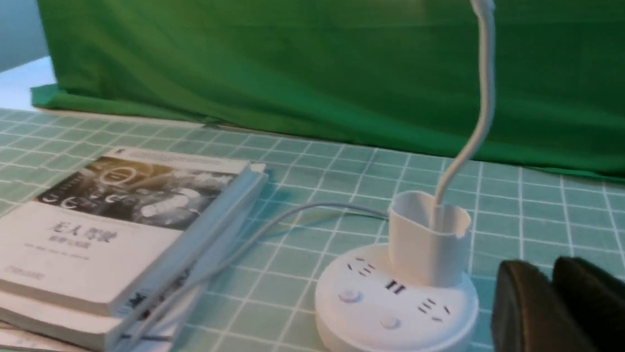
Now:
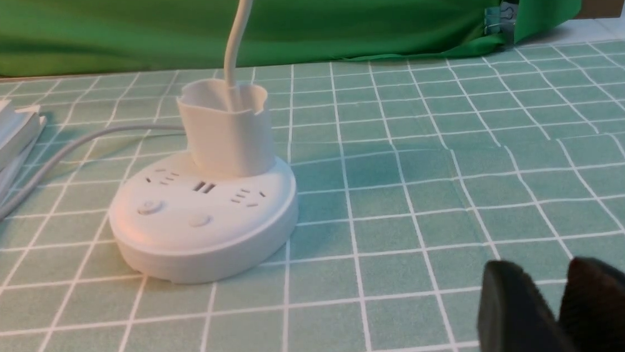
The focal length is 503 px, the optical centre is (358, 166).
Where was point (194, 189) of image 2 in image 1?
[386, 286]
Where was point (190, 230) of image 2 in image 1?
[380, 330]
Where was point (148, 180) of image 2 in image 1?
[349, 267]
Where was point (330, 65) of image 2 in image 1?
[520, 171]
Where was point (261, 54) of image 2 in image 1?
[454, 147]
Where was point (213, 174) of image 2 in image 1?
[404, 276]
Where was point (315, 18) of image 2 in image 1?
[513, 124]
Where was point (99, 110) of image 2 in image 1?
[309, 176]
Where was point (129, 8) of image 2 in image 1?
[349, 90]
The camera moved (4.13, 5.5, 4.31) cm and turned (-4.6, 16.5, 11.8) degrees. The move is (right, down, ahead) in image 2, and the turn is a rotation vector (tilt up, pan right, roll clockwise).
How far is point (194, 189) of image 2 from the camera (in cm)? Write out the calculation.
Match in image 1: (386, 286)
Lens distortion: small
Without the rotation = (386, 286) rotated by (4.6, -16.5, -11.8) degrees = (261, 253)
Shift in x = 261 - 194 = 67 px
Pixels from centre = 261 - 358 = -97 px
Depth = (focal length * move right - pixels from centre * move ahead) / shift = (503 * 4.13 - (-97) * 4.31) / 67 = (2077.39 - (-418.07)) / 67 = 2495.46 / 67 = 37.2 cm
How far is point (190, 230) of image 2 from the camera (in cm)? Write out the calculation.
Match in image 1: (380, 330)
Lens distortion: small
Without the rotation = (380, 330) rotated by (4.6, -16.5, -11.8) degrees = (264, 296)
Shift in x = 264 - 190 = 74 px
Pixels from centre = 264 - 358 = -94 px
Depth = (focal length * move right - pixels from centre * move ahead) / shift = (503 * 4.13 - (-94) * 4.31) / 74 = (2077.39 - (-405.14)) / 74 = 2482.53 / 74 = 33.5 cm
